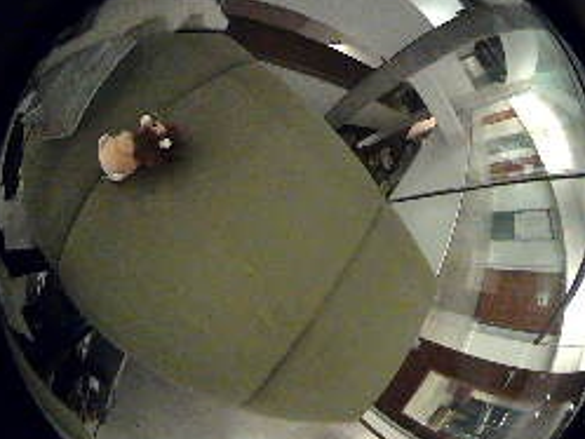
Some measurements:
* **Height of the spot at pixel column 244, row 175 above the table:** 0.0 cm.
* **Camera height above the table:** 35.3 cm.
